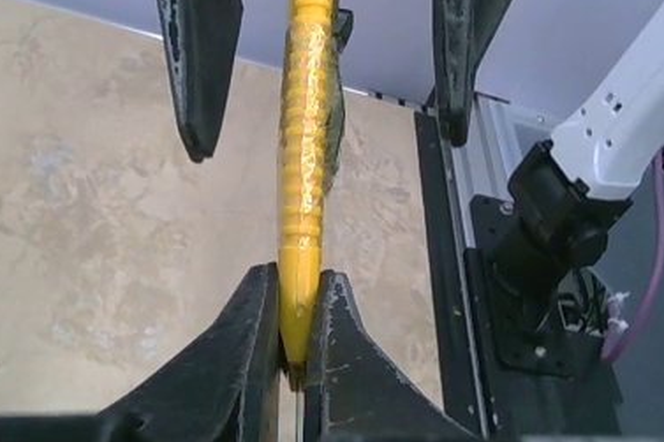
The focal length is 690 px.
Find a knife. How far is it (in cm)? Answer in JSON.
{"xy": [312, 94], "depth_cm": 13.7}
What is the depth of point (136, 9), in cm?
78.9
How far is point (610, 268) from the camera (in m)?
0.704
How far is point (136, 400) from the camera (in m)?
0.079
